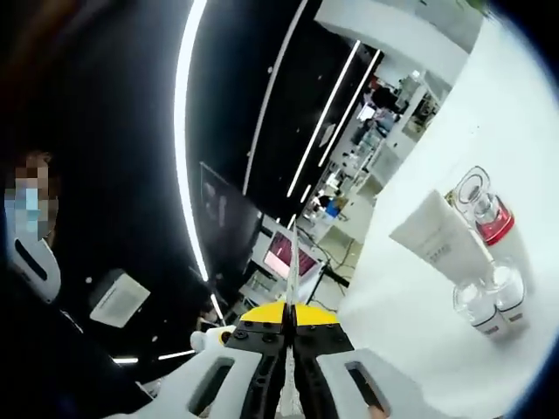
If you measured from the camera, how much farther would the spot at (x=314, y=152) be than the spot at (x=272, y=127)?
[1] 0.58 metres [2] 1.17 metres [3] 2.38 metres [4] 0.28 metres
[3] 2.38 metres
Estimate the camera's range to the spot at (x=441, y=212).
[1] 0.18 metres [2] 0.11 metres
[2] 0.11 metres
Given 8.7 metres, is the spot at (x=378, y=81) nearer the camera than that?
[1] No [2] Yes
[2] Yes
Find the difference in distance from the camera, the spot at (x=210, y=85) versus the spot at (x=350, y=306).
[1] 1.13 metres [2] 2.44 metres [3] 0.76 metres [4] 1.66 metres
[1] 1.13 metres
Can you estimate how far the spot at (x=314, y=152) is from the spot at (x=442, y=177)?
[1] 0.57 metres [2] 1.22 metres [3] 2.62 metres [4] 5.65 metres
[4] 5.65 metres
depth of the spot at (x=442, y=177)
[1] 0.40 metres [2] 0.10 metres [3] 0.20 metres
[1] 0.40 metres
